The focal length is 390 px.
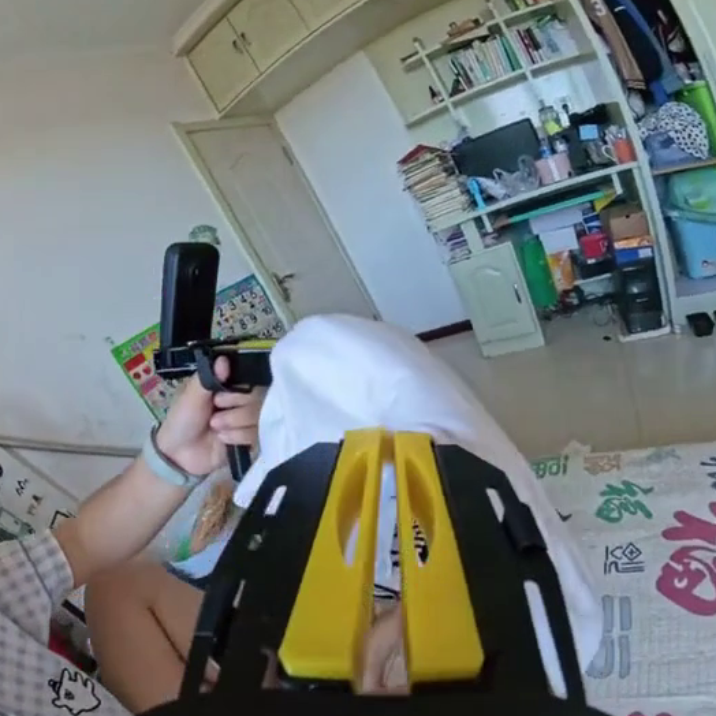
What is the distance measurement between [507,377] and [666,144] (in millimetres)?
1482

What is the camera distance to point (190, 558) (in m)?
1.24

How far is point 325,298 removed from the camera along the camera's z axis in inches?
106.91

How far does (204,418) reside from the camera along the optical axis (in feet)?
1.00

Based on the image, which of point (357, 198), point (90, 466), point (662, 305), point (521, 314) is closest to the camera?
point (90, 466)

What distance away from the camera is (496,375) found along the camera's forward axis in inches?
83.57

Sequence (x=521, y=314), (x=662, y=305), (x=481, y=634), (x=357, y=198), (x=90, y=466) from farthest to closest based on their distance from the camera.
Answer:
(x=357, y=198) → (x=521, y=314) → (x=662, y=305) → (x=90, y=466) → (x=481, y=634)

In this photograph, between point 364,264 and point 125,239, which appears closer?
point 125,239

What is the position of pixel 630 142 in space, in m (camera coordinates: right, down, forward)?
(1.228, -1.083, 1.420)

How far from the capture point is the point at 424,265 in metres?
2.83

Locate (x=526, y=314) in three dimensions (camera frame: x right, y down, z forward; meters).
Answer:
(0.953, -0.273, 2.093)

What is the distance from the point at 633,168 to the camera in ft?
4.86

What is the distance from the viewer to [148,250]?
1769 mm

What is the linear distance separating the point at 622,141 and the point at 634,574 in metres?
1.91

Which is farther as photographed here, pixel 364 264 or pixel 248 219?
pixel 364 264

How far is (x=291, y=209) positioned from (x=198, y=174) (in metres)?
0.73

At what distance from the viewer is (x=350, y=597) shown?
0.204 feet

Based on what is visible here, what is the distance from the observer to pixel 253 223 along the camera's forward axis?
7.732 ft

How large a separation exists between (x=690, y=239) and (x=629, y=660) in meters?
2.11

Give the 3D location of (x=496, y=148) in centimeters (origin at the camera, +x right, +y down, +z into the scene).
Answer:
(75.2, -122.0, 198.4)

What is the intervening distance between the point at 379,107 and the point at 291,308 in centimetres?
149.1

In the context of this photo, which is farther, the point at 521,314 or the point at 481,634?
the point at 521,314

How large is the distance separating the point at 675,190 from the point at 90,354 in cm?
281.5
